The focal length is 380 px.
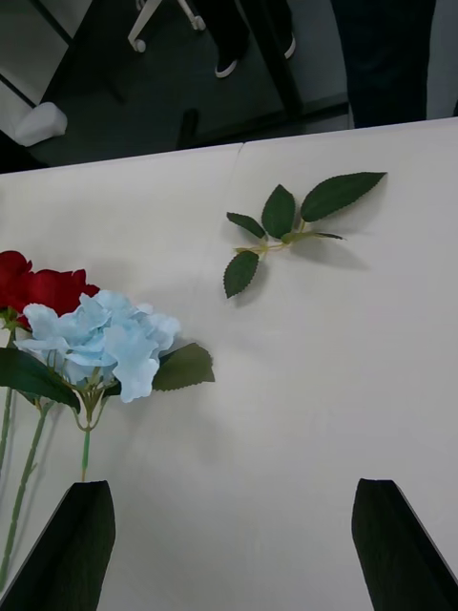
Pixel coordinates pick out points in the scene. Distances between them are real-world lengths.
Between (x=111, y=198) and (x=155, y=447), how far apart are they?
313mm

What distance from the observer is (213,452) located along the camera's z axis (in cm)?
29.5

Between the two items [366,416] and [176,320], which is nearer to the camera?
[366,416]

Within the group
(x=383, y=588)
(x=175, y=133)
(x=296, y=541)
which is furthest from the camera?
(x=175, y=133)

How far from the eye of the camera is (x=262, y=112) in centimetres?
142.1

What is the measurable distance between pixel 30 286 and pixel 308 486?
30.4 centimetres

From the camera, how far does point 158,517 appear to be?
298mm

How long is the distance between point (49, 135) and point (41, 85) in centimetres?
42.7

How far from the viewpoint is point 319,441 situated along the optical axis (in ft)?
0.86

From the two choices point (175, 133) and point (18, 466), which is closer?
point (18, 466)

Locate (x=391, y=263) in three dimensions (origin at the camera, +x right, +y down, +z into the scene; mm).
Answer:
(126, -33, 281)

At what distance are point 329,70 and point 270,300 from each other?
136.2 centimetres

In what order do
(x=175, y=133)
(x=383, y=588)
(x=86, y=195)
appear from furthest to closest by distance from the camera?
(x=175, y=133)
(x=86, y=195)
(x=383, y=588)

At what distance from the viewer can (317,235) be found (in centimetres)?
30.8

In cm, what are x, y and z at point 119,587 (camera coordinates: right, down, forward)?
(-8.3, 22.2, 29.3)

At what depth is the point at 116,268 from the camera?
423mm

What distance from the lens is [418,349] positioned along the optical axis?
0.25 metres

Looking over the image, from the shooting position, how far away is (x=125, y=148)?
1773 mm

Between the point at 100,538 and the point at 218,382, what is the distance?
0.686 feet

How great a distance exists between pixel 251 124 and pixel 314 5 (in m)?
0.58

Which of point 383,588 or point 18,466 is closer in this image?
point 383,588

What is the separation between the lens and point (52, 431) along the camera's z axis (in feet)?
1.26

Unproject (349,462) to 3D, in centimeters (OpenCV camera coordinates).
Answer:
(8.4, 10.4, 24.9)
